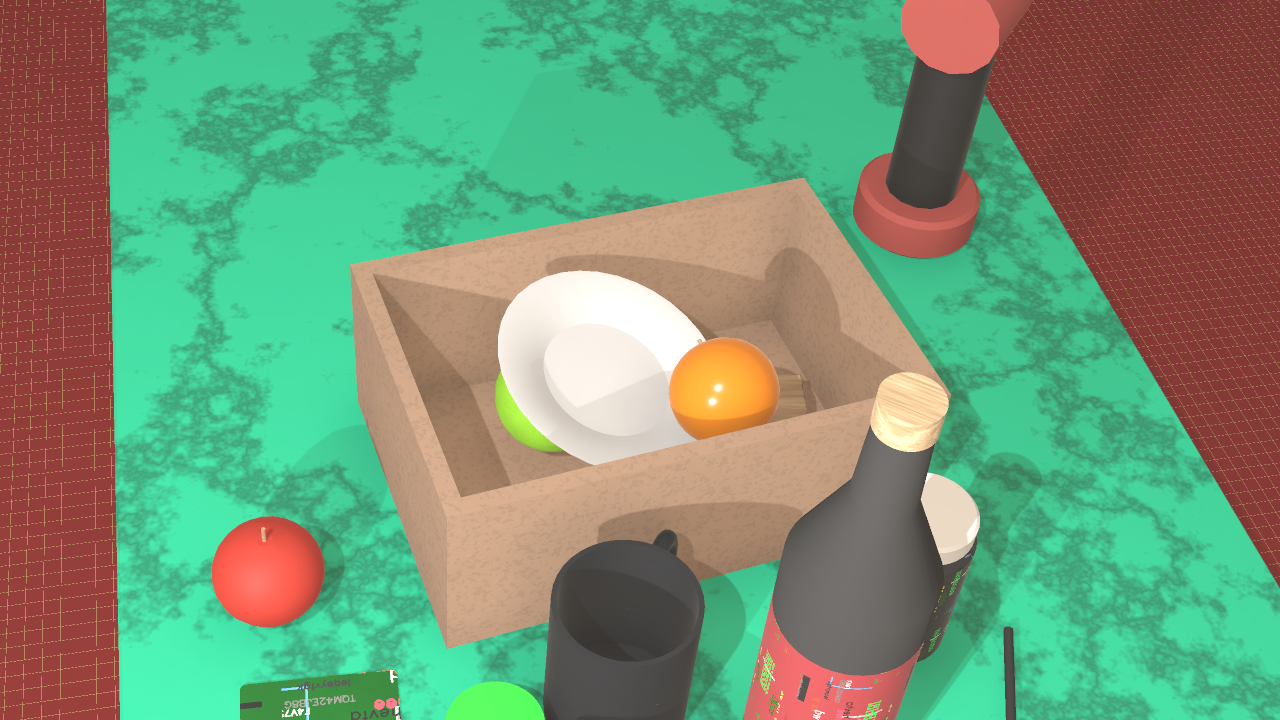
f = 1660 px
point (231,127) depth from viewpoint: 1249 mm
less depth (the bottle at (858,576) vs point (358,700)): The bottle at (858,576)
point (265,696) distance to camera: 911 mm
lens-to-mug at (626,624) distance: 937 mm
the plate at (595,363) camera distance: 991 mm
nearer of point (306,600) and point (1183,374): Point (306,600)
